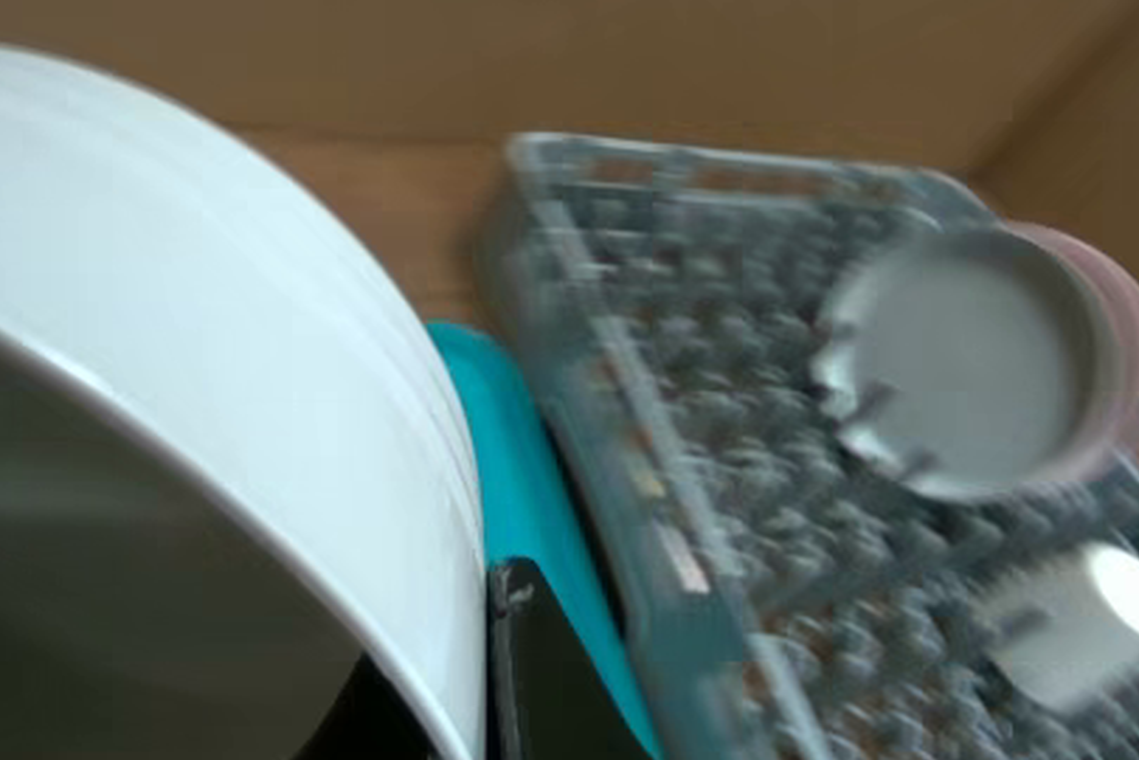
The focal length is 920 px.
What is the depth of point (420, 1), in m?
0.65
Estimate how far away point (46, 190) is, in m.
0.07
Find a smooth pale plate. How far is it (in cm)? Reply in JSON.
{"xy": [963, 367], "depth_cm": 62.0}
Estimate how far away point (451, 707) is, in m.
0.06
